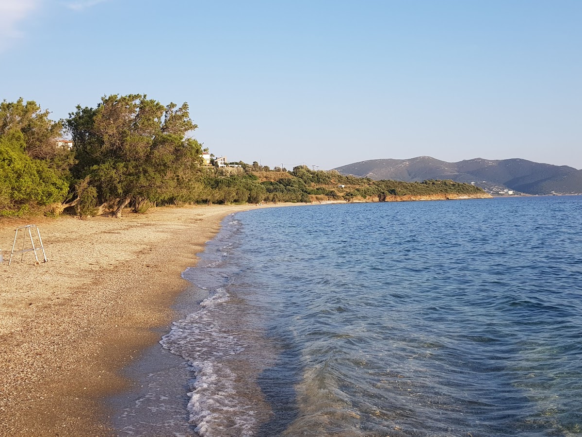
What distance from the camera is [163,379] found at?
768 centimetres

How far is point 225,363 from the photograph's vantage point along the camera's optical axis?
8516mm

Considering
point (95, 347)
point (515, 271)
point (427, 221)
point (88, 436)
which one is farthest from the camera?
point (427, 221)

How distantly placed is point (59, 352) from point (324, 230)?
34.9 metres

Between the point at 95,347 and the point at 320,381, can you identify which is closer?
the point at 320,381

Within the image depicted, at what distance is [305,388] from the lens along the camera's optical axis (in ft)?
24.2

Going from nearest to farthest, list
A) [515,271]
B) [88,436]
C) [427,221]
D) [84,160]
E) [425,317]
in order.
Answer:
1. [88,436]
2. [425,317]
3. [515,271]
4. [84,160]
5. [427,221]

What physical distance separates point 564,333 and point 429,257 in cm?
1354

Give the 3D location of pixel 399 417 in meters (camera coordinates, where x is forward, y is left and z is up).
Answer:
(6.25, -1.44, -2.63)

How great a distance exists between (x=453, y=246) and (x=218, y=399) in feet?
76.7

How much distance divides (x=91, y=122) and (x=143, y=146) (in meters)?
4.48

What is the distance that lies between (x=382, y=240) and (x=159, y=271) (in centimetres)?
1958

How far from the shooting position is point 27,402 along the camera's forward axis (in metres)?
6.57

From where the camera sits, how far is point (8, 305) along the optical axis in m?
11.0

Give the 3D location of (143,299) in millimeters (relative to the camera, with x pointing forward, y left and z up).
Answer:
(12975, 3886, -2138)

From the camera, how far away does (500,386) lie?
7244mm

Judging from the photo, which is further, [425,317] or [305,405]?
[425,317]

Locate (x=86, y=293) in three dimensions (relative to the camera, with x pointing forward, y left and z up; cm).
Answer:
(1287, 531, -195)

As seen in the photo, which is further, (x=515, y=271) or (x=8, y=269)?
(x=515, y=271)

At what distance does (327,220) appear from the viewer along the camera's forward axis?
6160 cm

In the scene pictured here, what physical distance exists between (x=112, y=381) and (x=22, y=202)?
74.1 feet

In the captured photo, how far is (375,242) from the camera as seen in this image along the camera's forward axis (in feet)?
105

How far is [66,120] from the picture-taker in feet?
130
